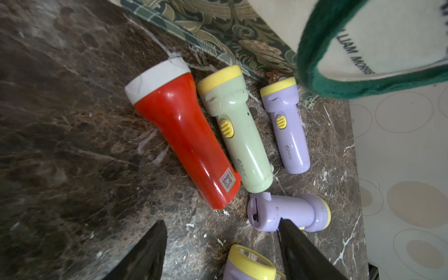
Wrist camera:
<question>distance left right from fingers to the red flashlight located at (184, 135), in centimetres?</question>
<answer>Just about 3 centimetres left.</answer>
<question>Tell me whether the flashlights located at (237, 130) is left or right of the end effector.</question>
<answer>My answer: right.</answer>
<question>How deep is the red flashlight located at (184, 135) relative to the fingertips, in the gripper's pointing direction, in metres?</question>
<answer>Still 0.04 metres.</answer>
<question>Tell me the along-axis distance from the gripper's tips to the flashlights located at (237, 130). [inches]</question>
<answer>About 3 inches along the axis.</answer>
